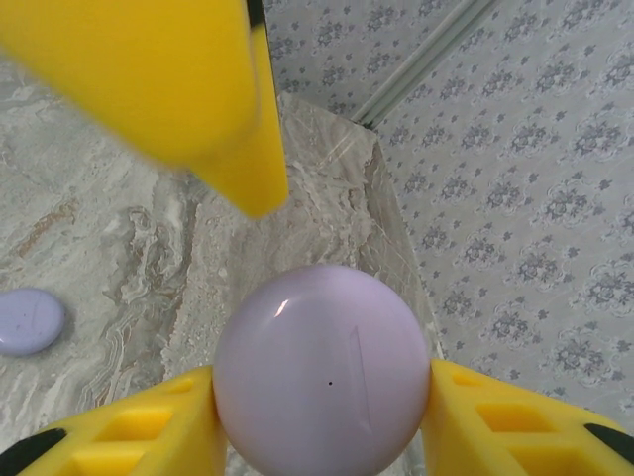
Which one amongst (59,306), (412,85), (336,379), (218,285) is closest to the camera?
(336,379)

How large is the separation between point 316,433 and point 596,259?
0.501 metres

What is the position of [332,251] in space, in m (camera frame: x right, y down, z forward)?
(0.019, 0.018, 0.532)

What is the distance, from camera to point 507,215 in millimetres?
552

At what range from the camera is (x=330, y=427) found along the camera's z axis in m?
0.077

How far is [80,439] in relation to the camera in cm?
6.1

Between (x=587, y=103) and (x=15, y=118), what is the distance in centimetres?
64.8

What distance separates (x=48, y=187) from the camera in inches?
13.65

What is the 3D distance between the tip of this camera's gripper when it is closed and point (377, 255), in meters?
0.503

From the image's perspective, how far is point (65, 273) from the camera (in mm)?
321

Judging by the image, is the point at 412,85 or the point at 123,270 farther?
the point at 412,85

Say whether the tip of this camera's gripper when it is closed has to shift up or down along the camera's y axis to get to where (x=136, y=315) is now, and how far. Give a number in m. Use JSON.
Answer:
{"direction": "down", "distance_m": 0.033}

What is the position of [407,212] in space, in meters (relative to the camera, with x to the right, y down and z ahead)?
(0.162, -0.047, 0.704)

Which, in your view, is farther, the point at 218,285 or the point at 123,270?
the point at 218,285

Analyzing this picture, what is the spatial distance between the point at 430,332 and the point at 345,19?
0.520 metres

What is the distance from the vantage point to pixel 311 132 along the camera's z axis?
0.646 metres

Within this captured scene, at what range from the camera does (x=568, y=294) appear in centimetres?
47.1

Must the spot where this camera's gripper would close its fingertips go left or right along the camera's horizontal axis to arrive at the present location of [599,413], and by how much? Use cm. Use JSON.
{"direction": "right", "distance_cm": 31.1}

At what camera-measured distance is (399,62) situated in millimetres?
728

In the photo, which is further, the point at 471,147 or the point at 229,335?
the point at 471,147

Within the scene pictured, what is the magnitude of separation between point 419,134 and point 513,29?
21.3 cm

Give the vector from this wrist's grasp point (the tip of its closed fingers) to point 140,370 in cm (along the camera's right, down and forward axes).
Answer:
(-14.9, 7.4, 22.6)

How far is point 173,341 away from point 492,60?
24.42 inches

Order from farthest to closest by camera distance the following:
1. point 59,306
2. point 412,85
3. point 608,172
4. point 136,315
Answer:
point 412,85 → point 608,172 → point 136,315 → point 59,306

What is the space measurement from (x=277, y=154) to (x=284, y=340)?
0.038 m

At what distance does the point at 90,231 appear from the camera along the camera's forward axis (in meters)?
0.351

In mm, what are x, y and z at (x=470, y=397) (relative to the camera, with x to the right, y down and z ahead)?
(28, 30, 72)
